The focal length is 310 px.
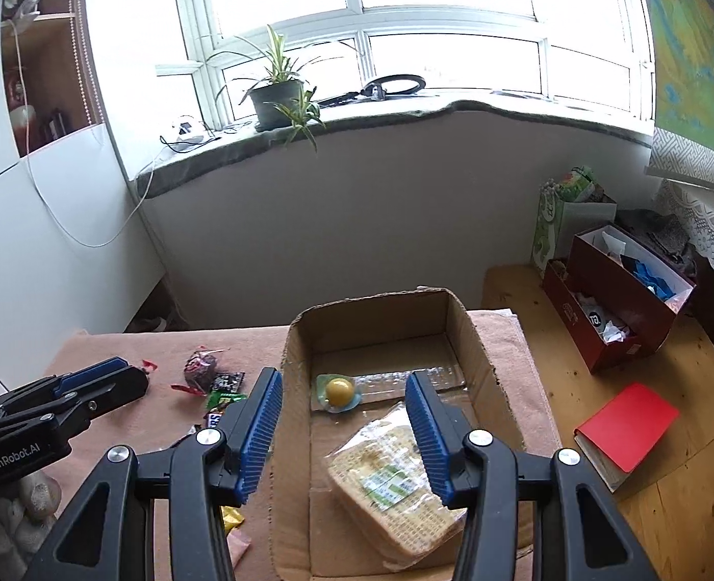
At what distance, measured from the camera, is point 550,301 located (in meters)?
0.70

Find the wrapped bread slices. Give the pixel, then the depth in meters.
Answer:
(392, 485), 0.191 meters

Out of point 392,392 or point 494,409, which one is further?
point 392,392

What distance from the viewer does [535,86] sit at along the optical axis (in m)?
1.12

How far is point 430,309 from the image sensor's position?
12.92 inches

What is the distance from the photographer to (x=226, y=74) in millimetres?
1141

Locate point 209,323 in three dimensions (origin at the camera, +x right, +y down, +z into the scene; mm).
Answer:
(-505, 112, 992)

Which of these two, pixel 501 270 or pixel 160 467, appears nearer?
pixel 160 467

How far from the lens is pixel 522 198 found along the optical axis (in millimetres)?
719

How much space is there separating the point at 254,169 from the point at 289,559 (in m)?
0.74

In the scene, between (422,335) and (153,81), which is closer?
(422,335)

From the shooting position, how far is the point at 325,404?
0.947 feet

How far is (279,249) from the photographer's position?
0.82 metres

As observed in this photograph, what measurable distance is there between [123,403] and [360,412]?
21.1 cm

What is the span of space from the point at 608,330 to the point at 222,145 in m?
0.96

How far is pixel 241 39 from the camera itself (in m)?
1.01

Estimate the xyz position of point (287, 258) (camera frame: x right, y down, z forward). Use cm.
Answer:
(-18.7, -8.8, 83.3)

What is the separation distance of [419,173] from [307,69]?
939mm
